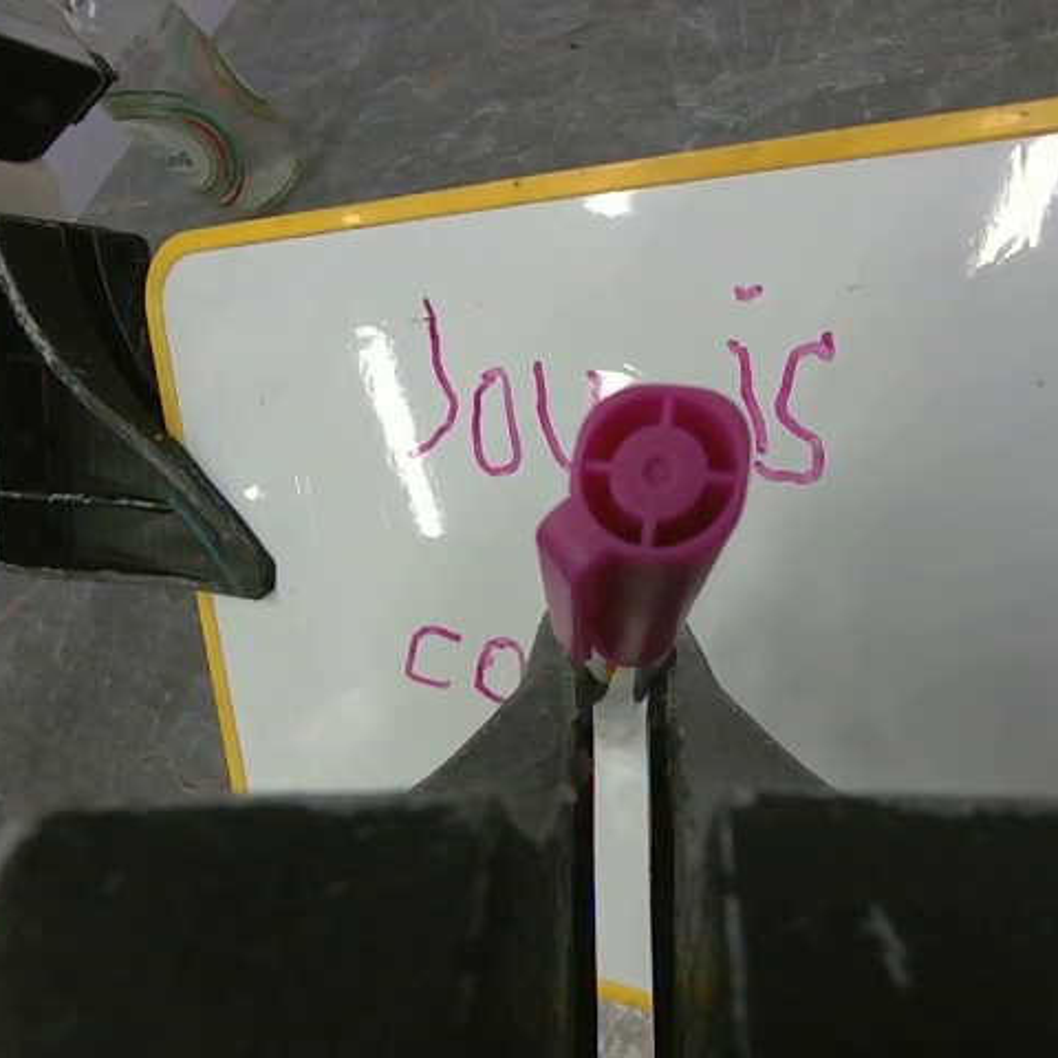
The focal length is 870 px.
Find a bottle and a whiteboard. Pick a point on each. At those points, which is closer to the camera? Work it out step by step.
Bottle: at (179, 98), depth ~ 43.8 cm
Whiteboard: at (1034, 369), depth ~ 15.8 cm
Depths: 15.8 < 43.8
Closer to the camera: whiteboard
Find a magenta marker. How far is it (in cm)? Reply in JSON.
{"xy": [644, 523], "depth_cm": 6.1}
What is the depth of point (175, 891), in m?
0.03
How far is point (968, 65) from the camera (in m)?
0.35
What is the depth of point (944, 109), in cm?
34.5
